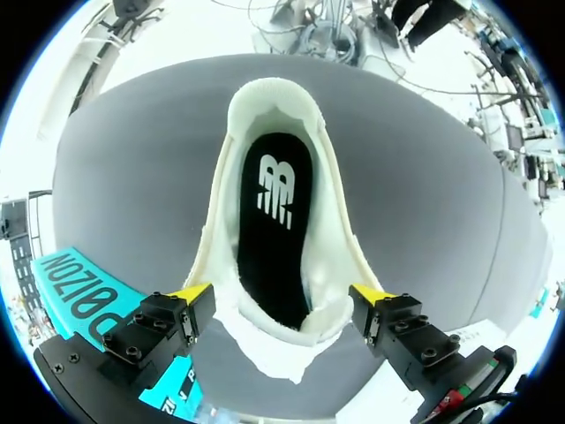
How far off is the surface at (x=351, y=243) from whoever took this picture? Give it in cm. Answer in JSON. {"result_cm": 11.2}
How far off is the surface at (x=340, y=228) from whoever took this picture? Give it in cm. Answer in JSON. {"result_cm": 11.4}
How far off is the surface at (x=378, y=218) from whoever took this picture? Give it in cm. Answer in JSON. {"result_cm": 19.0}
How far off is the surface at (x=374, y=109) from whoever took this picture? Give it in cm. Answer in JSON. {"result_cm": 17.7}
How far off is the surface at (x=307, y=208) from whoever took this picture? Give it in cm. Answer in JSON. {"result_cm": 15.2}
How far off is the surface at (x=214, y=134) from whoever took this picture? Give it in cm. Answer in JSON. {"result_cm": 19.0}
